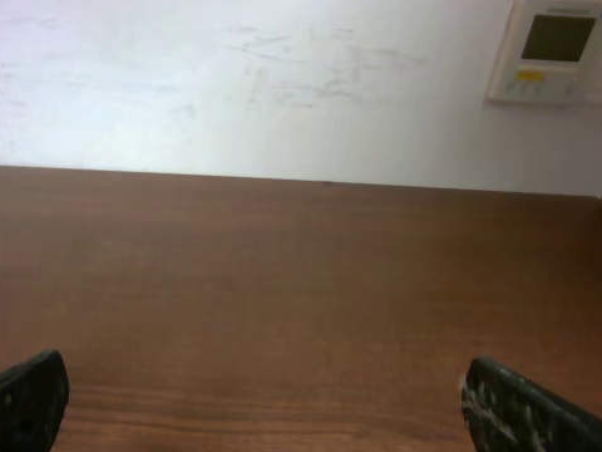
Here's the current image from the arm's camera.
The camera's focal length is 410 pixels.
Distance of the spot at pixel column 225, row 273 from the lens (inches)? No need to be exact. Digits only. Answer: 16
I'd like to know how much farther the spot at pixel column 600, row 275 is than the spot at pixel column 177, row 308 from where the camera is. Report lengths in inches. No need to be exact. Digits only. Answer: 5
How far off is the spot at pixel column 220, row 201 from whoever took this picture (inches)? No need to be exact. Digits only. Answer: 21
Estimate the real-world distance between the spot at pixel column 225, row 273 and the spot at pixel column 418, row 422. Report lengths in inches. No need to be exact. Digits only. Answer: 9
